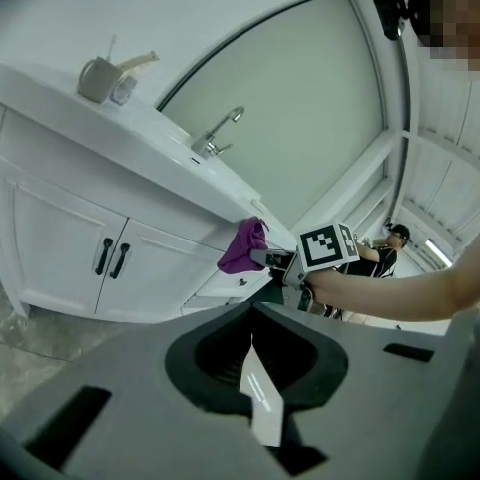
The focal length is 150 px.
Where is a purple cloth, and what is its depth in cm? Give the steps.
Position in the image: (250, 235)
Edges: (236, 272), (265, 223)
Span in pixels = √((265 - 236)² + (272 - 223)²) = 57 px
Physical span ≈ 12.9 cm
Depth = focal length · physical span / span in pixels = 150 · 12.9 / 57 = 33.9 cm
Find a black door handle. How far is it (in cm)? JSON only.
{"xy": [124, 246], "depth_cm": 25.9}
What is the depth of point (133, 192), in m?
0.213
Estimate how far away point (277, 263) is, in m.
0.252
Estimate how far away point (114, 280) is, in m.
0.302
